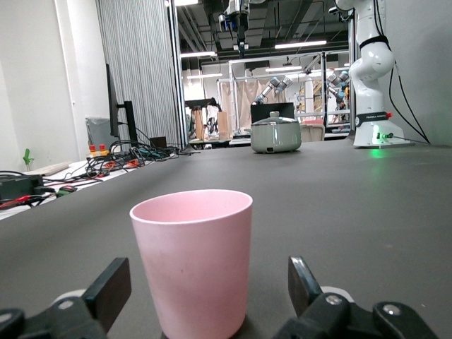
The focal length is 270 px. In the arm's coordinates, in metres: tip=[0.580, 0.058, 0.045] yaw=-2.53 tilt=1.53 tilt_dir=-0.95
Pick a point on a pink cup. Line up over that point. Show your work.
Pink cup: pixel (193, 233)
Going straight down, the gripper lands at: (217, 334)
Gap right in the picture ~ -0.003 m
Gap up in the picture ~ -0.022 m (measured parallel to the ground, though from here the point appears above the landing spot)
Picture right, in the arm's axes = (cos(yaw), sin(yaw)) = (cos(-2.53), sin(-2.53)) = (-0.819, -0.574)
Picture up, in the arm's axes = (-sin(yaw), cos(yaw)) = (0.574, -0.819)
Move = gap right * picture right + gap up * picture up = -0.003 * (-0.819, -0.574) + (-0.022) * (0.574, -0.819) = (-0.010, 0.020) m
Goal = tip + move = (0.580, 0.058) + (-0.010, 0.020) = (0.570, 0.078) m
Distance to move = sqrt((-0.010)**2 + 0.020**2) = 0.022 m
Lined up to begin with (within 0.02 m)? 0.022 >= 0.02, so no
